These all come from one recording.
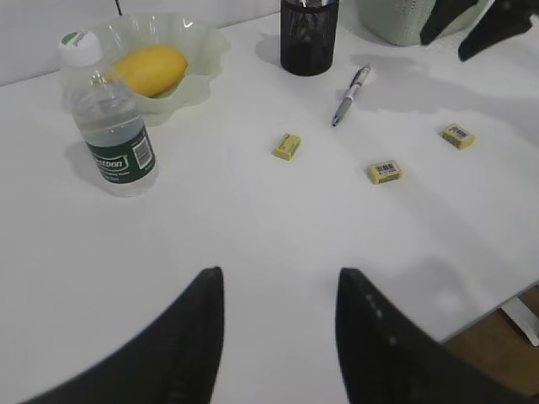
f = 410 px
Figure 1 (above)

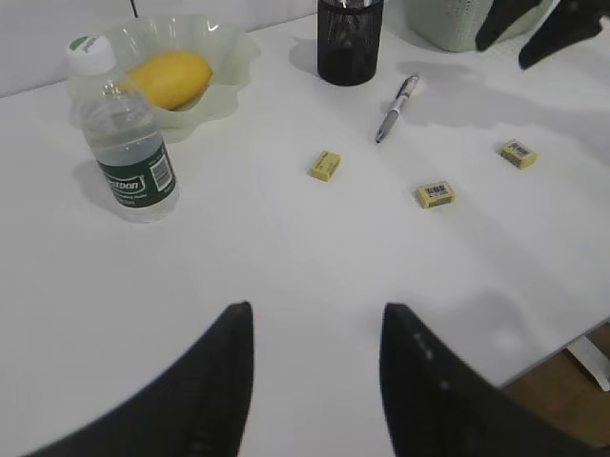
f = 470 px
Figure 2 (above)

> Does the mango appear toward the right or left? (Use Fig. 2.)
left
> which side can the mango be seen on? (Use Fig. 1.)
left
